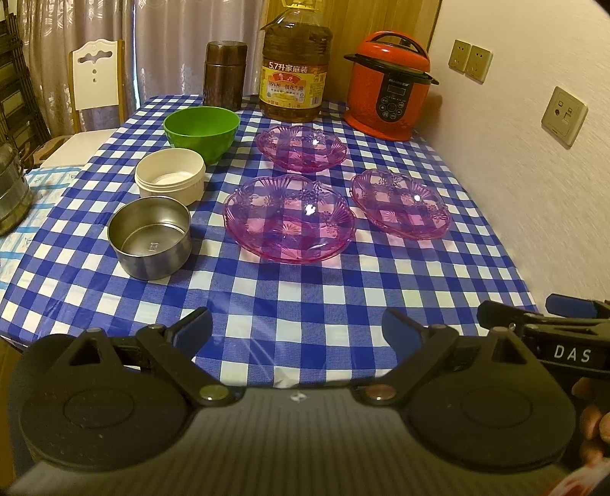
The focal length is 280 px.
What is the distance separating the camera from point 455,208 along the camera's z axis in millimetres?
522

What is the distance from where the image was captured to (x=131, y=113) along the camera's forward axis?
1465 millimetres

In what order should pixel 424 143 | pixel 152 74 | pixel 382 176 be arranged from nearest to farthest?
pixel 382 176 < pixel 424 143 < pixel 152 74

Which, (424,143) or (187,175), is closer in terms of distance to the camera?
(187,175)

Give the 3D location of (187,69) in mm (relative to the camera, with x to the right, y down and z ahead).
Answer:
(-649, -1007, 1356)

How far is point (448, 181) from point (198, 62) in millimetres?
1487

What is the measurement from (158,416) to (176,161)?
0.469m

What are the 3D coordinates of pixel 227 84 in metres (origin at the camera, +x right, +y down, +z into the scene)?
(-0.182, -0.406, 0.641)

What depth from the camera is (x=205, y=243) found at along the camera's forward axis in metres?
0.370

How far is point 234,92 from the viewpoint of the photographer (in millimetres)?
668

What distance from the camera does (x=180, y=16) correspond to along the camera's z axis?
1.108 meters

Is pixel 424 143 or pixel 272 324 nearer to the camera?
pixel 272 324

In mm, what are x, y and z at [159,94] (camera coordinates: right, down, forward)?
(-855, -903, 1433)

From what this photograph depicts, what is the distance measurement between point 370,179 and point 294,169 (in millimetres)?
138

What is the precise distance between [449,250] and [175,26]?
171.1 cm

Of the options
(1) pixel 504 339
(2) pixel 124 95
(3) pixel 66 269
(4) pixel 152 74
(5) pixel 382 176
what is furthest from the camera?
(4) pixel 152 74

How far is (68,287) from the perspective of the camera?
0.899 feet

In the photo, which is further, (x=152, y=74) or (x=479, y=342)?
(x=152, y=74)

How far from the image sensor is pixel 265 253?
14.04 inches

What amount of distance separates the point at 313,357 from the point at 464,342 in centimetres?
22.1

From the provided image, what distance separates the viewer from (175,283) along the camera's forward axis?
0.317m

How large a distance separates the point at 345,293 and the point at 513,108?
0.511 m

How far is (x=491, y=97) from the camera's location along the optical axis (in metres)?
0.467
